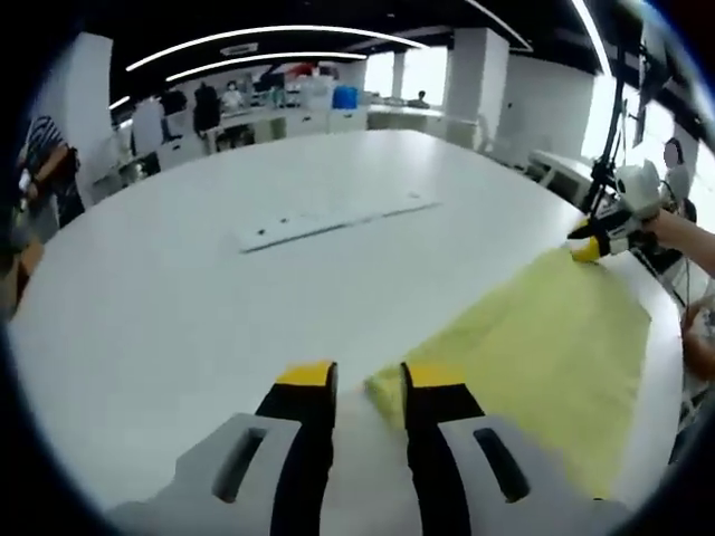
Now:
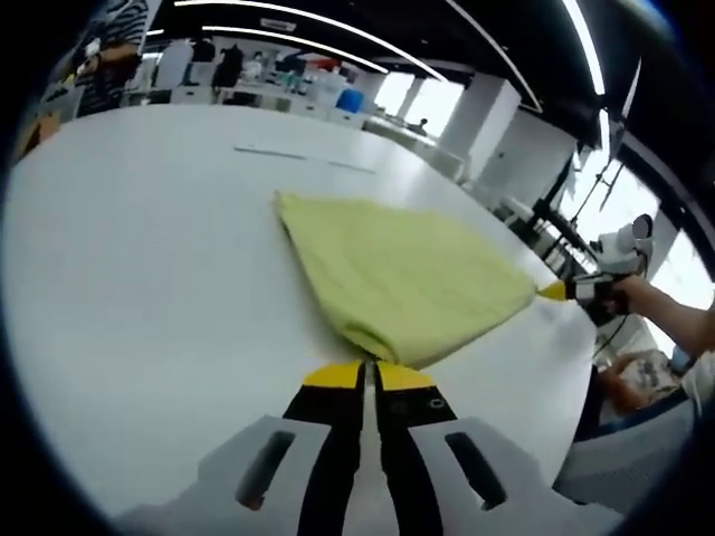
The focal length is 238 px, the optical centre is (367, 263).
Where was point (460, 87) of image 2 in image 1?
[444, 49]
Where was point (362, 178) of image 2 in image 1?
[441, 227]
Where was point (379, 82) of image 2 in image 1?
[361, 69]
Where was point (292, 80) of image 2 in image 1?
[276, 96]
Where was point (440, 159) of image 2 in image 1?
[454, 129]
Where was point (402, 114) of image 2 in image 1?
[397, 93]
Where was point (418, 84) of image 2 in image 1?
[400, 58]
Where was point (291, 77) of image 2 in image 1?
[274, 93]
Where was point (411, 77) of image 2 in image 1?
[391, 54]
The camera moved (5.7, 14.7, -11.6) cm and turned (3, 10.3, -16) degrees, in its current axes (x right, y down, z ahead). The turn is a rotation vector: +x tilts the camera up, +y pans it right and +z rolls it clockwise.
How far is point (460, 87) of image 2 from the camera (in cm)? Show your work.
Same point in image 1: (444, 49)
Lens distortion: too large to triangulate
Estimated depth ~ 372.2 cm
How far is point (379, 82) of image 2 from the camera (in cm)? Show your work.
Same point in image 1: (361, 69)
Lens distortion: too large to triangulate
Estimated depth ~ 530.6 cm
